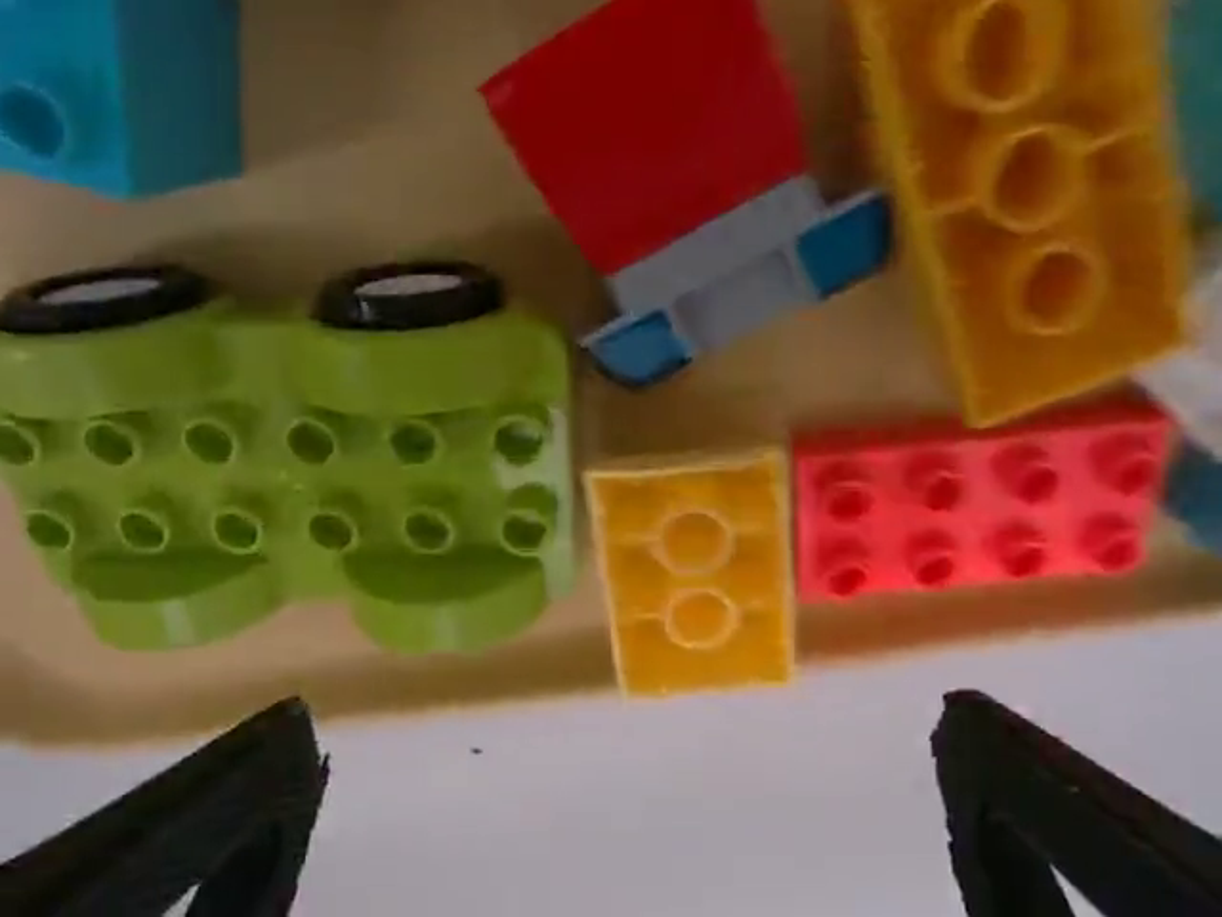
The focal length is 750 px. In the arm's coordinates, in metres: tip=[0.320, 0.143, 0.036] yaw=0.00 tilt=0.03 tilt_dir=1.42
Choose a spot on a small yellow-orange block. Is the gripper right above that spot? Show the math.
Small yellow-orange block: pixel (692, 575)
Spot straight below the gripper: (629, 578)
Gap right in the image ≈ 0.011 m
Gap up in the image ≈ 0.001 m
Image right, in the arm's axes = (cos(yaw), sin(yaw)) = (cos(0.00), sin(0.00)) = (1.000, 0.000)
Image up, in the arm's axes = (-sin(yaw), cos(yaw)) = (0.000, 1.000)
Move = gap right * image right + gap up * image up = 0.011 * (1.000, 0.000) + 0.001 * (0.000, 1.000) = (0.011, 0.001) m
Goal = tip + move = (0.320, 0.143) + (0.011, 0.001) = (0.331, 0.144) m
Length of the move = sqrt(0.011^2 + 0.001^2) = 0.011 m
Lined up (within 0.02 m)? 0.011 < 0.02, so yes
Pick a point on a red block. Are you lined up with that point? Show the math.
Red block: pixel (978, 501)
Spot straight below the gripper: (629, 578)
Gap right in the image ≈ 0.063 m
Gap up in the image ≈ 0.010 m
Image right, in the arm's axes = (cos(yaw), sin(yaw)) = (cos(0.00), sin(0.00)) = (1.000, 0.000)
Image up, in the arm's axes = (-sin(yaw), cos(yaw)) = (0.000, 1.000)
Move = gap right * image right + gap up * image up = 0.063 * (1.000, 0.000) + 0.010 * (0.000, 1.000) = (0.063, 0.010) m
Goal = tip + move = (0.320, 0.143) + (0.063, 0.010) = (0.383, 0.153) m
Length of the move = sqrt(0.063^2 + 0.010^2) = 0.064 m
Lined up (within 0.02 m)? 0.064 >= 0.02, so no
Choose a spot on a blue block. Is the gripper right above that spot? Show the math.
Blue block: pixel (134, 98)
Spot straight below the gripper: (629, 578)
Gap right in the image ≈ -0.060 m
Gap up in the image ≈ 0.075 m
Image right, in the arm's axes = (cos(yaw), sin(yaw)) = (cos(0.00), sin(0.00)) = (1.000, 0.000)
Image up, in the arm's axes = (-sin(yaw), cos(yaw)) = (0.000, 1.000)
Move = gap right * image right + gap up * image up = -0.060 * (1.000, 0.000) + 0.075 * (0.000, 1.000) = (-0.060, 0.075) m
Goal = tip + move = (0.320, 0.143) + (-0.060, 0.075) = (0.260, 0.218) m
Length of the move = sqrt((-0.060)^2 + 0.075^2) = 0.096 m
Lined up (within 0.02 m)? 0.096 >= 0.02, so no
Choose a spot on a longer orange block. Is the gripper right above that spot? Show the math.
Longer orange block: pixel (1032, 182)
Spot straight below the gripper: (629, 578)
Gap right in the image ≈ 0.055 m
Gap up in the image ≈ 0.064 m
Image right, in the arm's axes = (cos(yaw), sin(yaw)) = (cos(0.00), sin(0.00)) = (1.000, 0.000)
Image up, in the arm's axes = (-sin(yaw), cos(yaw)) = (0.000, 1.000)
Move = gap right * image right + gap up * image up = 0.055 * (1.000, 0.000) + 0.064 * (0.000, 1.000) = (0.055, 0.064) m
Goal = tip + move = (0.320, 0.143) + (0.055, 0.064) = (0.375, 0.207) m
Length of the move = sqrt(0.055^2 + 0.064^2) = 0.084 m
Lined up (within 0.02 m)? 0.084 >= 0.02, so no
